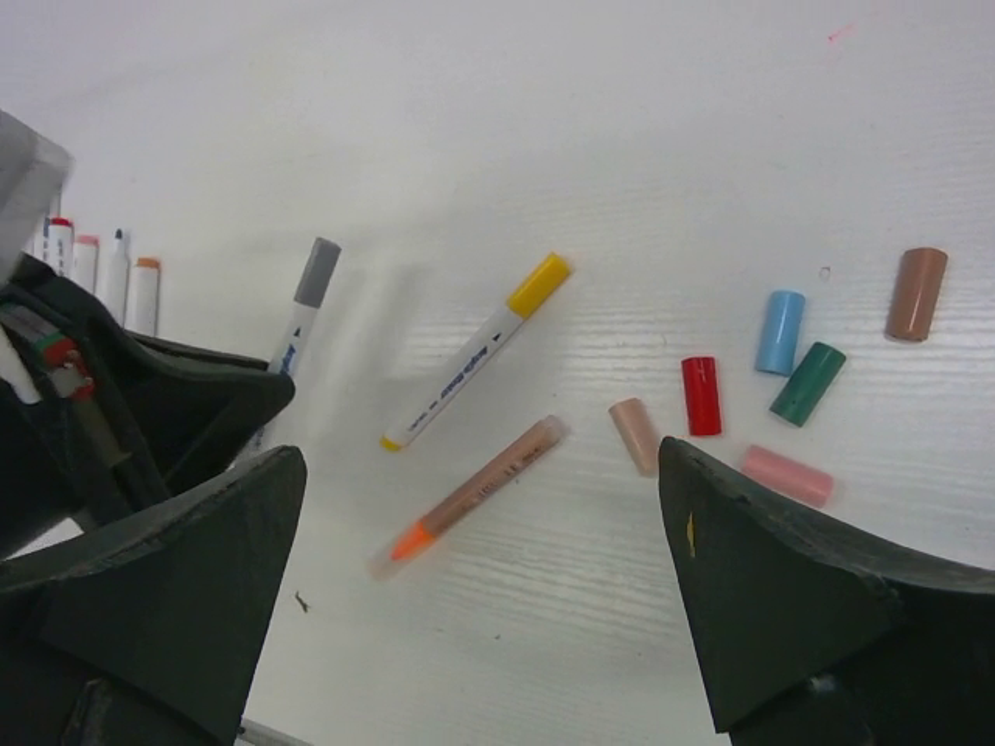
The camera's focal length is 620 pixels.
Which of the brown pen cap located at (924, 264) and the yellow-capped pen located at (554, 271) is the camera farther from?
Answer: yellow-capped pen
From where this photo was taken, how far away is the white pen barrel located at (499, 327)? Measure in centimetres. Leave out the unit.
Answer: 27.5
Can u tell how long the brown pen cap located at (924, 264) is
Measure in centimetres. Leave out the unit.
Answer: 3.2
